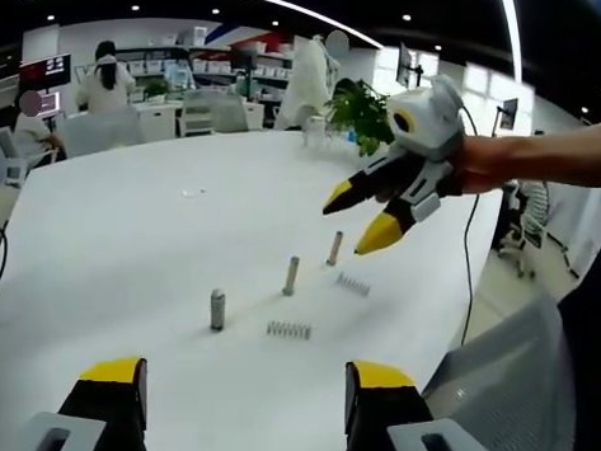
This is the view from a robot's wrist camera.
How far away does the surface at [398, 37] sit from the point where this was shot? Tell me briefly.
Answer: Estimated at 188.4 inches.
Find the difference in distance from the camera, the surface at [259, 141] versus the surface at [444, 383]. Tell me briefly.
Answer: My estimate is 35.1 inches.
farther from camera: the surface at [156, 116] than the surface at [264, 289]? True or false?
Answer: true
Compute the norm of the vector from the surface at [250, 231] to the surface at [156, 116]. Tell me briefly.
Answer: I'd say 108.9 inches.
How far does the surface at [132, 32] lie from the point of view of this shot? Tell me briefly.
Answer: Close to 144.9 inches.
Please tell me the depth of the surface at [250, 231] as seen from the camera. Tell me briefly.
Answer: About 19.1 inches.
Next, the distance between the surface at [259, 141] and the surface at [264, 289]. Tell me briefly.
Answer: About 36.7 inches, straight-line.
